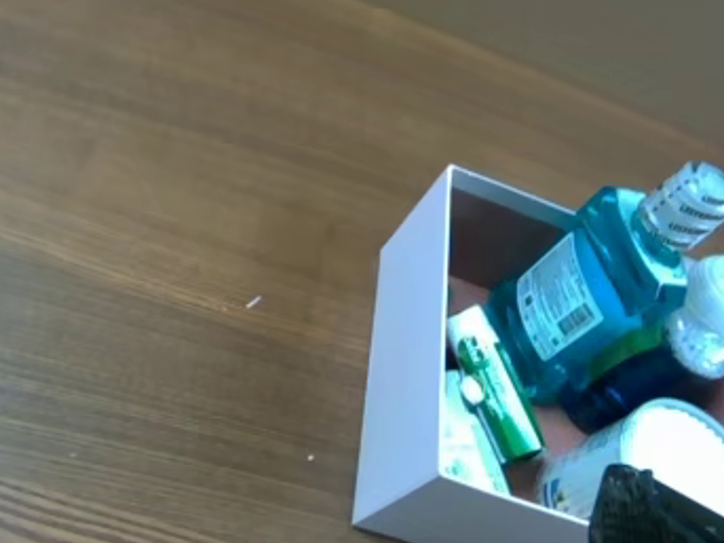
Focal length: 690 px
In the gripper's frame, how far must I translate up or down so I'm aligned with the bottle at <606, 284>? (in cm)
Move the gripper 10.1 centimeters down.
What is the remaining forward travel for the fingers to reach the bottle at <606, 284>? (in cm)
That'd be 24.8 centimeters.
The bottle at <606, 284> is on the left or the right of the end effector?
Right.
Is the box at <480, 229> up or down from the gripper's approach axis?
Move down.
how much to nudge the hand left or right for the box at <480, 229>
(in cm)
Should be 13.5 centimeters right.
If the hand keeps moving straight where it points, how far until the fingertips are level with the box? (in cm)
Approximately 32.8 centimeters.
